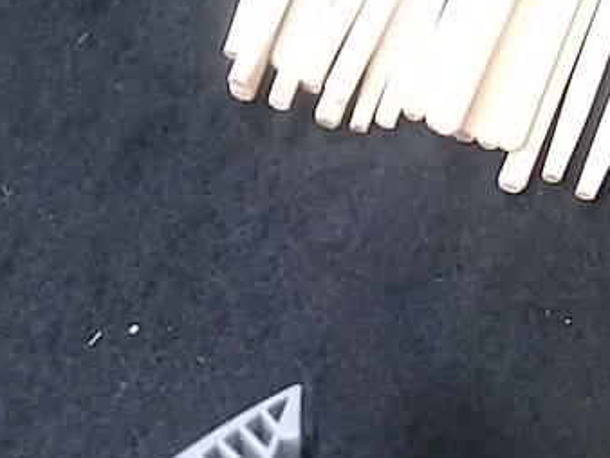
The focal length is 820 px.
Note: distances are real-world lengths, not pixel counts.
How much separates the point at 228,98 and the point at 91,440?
7.6 centimetres

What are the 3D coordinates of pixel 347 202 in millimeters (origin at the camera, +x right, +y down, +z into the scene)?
(9, -5, 166)

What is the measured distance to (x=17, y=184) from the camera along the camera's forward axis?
180 millimetres

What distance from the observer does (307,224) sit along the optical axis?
0.166 meters

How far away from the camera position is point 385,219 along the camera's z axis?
163 mm

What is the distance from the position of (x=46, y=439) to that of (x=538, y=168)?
110 millimetres

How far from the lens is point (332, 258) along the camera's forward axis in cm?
16.2

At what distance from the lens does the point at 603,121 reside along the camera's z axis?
0.160 metres

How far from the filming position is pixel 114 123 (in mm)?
182

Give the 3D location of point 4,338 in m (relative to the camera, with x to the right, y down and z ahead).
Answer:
(-0.060, 0.022, 0.168)

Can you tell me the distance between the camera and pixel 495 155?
6.45 inches

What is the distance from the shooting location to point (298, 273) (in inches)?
6.39

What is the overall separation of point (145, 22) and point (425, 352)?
0.320 ft

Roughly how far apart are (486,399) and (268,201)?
0.194 feet

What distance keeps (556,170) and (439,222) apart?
25mm

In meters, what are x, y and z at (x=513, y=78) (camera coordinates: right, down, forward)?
(0.041, -0.030, 0.164)

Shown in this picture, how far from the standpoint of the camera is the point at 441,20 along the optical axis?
170mm
